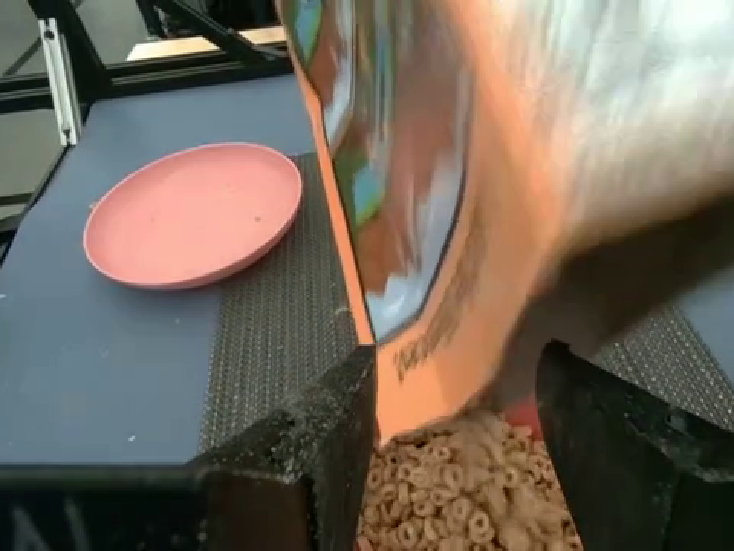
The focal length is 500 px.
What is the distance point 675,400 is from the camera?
0.30 meters

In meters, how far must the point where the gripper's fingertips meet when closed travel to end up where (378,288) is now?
0.12

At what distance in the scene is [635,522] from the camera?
0.211 feet

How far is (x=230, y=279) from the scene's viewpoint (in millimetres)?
426

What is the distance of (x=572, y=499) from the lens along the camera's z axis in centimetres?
8.4

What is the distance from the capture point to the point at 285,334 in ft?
1.25

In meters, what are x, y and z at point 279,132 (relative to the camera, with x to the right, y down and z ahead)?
(-0.101, -0.166, 0.583)

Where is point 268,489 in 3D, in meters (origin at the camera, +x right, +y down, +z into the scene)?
(-0.009, 0.020, 0.048)

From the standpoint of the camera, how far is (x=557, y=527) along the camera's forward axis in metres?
0.23

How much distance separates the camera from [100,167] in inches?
22.65

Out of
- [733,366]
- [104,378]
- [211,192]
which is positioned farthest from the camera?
[211,192]

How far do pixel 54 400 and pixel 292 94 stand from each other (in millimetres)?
443

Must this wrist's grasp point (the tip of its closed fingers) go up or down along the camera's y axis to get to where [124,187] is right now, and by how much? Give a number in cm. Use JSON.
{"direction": "up", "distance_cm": 10.3}

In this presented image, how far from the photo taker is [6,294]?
1.472ft

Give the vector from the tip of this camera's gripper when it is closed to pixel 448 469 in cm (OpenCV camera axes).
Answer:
(2.4, 8.3, 14.8)

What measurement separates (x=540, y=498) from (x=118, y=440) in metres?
0.27

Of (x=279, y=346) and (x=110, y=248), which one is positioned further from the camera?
(x=110, y=248)

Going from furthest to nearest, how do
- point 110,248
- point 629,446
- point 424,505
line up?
point 110,248 → point 424,505 → point 629,446

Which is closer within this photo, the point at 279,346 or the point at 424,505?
the point at 424,505

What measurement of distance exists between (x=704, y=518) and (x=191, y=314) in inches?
15.69

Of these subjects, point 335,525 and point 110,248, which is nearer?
point 335,525

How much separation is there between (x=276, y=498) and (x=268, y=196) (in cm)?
45.2

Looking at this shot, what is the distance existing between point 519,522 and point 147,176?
1.487ft

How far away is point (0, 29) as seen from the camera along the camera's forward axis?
329.4 cm

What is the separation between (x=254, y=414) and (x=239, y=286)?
121 millimetres

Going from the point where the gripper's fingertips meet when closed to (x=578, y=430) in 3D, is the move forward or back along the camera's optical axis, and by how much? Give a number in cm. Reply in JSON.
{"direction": "back", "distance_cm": 2.8}

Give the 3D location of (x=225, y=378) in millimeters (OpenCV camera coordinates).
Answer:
(-100, 74, 361)
